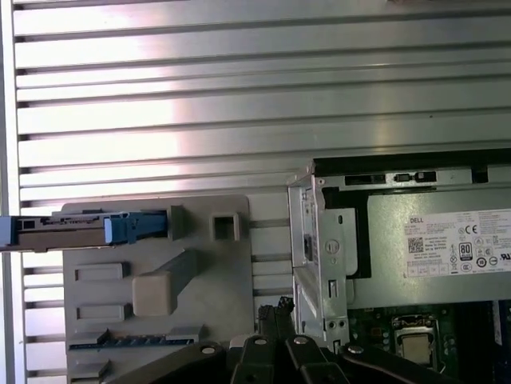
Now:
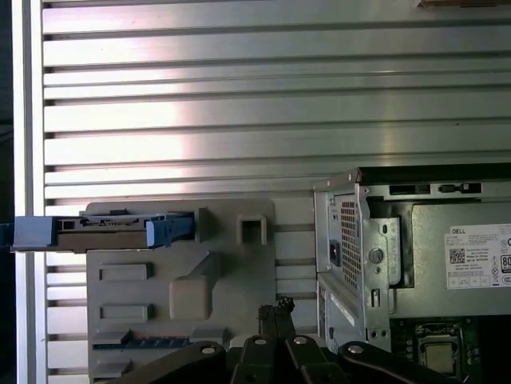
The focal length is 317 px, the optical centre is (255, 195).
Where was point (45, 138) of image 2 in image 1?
[19, 140]
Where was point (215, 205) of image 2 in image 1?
[188, 202]
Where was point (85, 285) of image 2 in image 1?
[62, 286]
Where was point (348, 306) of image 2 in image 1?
[313, 299]
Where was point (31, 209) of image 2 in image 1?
[6, 211]
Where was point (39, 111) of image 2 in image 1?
[12, 113]
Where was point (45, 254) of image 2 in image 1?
[21, 255]
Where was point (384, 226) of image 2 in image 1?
[339, 216]
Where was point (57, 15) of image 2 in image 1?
[29, 17]
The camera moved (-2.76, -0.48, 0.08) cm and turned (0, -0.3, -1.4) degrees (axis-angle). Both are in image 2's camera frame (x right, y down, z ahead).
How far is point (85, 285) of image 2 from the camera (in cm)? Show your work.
Match in image 1: (62, 286)
Lens distortion: small
With the camera's turn undone = (62, 286) rotated by (0, 0.3, 1.4) degrees = (62, 281)
Parallax in x = 62 - 85 = -23 px
Pixels from centre = 62 - 255 = -193 px
Depth = (focal length * move right - pixels from centre * move ahead) / parallax = (317 * (-2.76) - (-193) * 0.08) / (-23) = (-874.92 - (-15.44)) / (-23) = -859.48 / (-23) = 37.4 cm
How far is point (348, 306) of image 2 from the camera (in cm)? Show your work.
Match in image 1: (313, 299)
Lens distortion: small
With the camera's turn undone = (313, 299) rotated by (0, 0.3, 1.4) degrees = (312, 301)
Parallax in x = 312 - 348 = -36 px
Pixels from centre = 312 - 255 = 57 px
Depth = (focal length * move right - pixels from centre * move ahead) / parallax = (317 * (-2.76) - 57 * 0.08) / (-36) = (-874.92 - 4.56) / (-36) = -879.48 / (-36) = 24.4 cm
